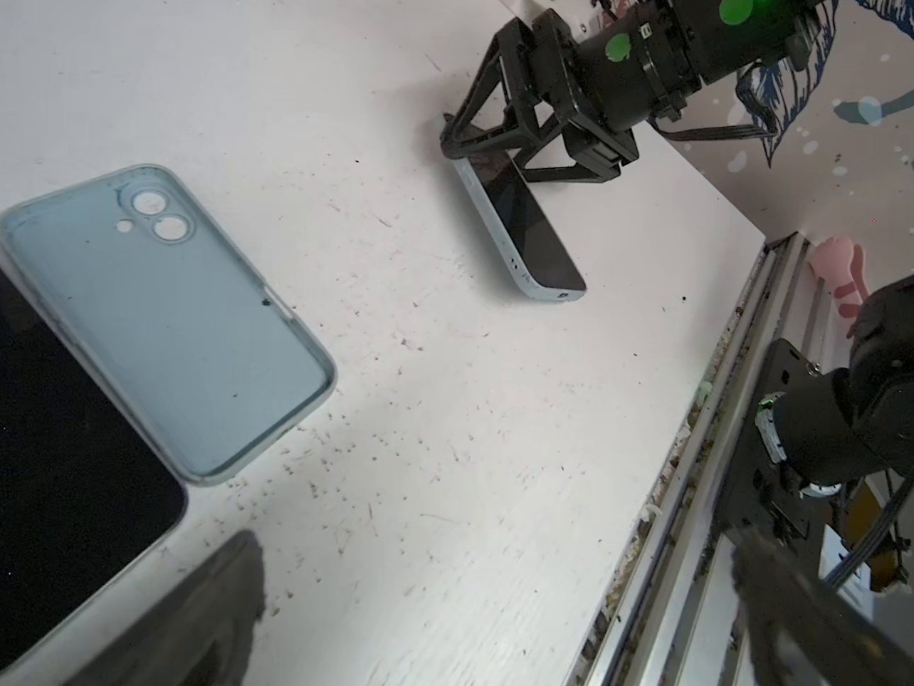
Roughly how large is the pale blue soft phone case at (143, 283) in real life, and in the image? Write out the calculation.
True size ≈ 15.4 cm
Edges: (64, 188), (273, 440)
Apparent size = sqrt((273 - 64)^2 + (440 - 188)^2) = 327 px
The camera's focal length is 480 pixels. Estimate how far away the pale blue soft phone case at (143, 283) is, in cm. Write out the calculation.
Distance = focal length * true size / apparent size = 480 * 15.4 / 327 = 22.6 cm
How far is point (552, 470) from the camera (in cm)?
27.0
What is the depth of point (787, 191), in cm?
56.6
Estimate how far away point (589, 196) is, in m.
0.432
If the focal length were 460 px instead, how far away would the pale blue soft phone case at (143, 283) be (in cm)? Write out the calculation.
Distance = focal length * true size / apparent size = 460 * 15.4 / 327 = 21.7 cm
